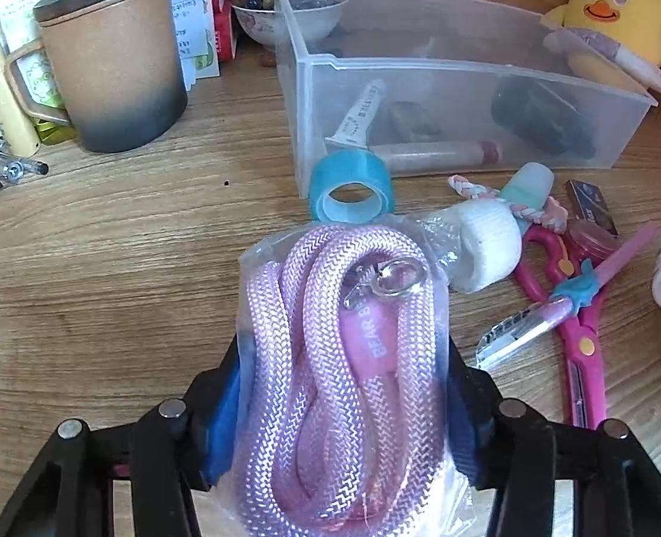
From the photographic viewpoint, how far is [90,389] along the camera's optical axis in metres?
0.12

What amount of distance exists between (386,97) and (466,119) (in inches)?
1.94

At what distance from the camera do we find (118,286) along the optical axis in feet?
0.50

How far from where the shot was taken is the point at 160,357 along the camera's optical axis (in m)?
0.14

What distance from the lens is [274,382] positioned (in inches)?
3.95

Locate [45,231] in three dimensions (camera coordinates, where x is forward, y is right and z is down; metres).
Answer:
(0.169, -0.170, -0.018)

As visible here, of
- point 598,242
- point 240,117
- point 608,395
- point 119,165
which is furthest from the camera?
point 240,117

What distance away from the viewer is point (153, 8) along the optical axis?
0.15 metres

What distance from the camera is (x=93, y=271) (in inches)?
6.19

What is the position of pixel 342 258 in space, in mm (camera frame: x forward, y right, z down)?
(119, 4, -3)

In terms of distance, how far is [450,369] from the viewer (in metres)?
0.10

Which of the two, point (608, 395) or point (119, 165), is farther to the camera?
point (119, 165)

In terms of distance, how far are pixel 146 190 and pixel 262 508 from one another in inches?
6.95

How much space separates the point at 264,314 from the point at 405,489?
0.216ft

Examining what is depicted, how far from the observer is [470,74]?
0.466ft

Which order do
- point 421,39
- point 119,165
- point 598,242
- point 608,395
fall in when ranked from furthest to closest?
1. point 421,39
2. point 119,165
3. point 598,242
4. point 608,395

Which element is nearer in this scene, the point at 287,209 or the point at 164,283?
the point at 164,283

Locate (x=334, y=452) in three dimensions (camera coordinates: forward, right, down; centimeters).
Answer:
(9.1, 0.1, 5.0)

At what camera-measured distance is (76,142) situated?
0.708ft

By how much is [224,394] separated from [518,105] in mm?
190

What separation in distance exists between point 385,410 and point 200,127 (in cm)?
21.2

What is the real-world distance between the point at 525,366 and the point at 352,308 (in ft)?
0.28

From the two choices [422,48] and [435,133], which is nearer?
[435,133]
